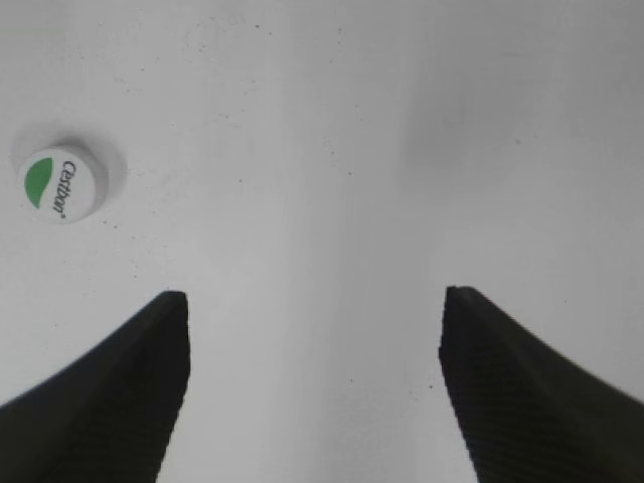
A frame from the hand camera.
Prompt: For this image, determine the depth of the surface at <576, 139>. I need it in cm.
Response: Around 22 centimetres.

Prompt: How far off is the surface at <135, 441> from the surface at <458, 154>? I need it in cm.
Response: Around 17 centimetres.

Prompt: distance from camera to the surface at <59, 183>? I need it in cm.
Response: Around 19 centimetres.

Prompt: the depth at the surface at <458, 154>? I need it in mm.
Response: Around 213 millimetres.

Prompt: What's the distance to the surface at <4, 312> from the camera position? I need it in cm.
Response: Around 21 centimetres.

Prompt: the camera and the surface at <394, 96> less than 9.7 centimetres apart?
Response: No.

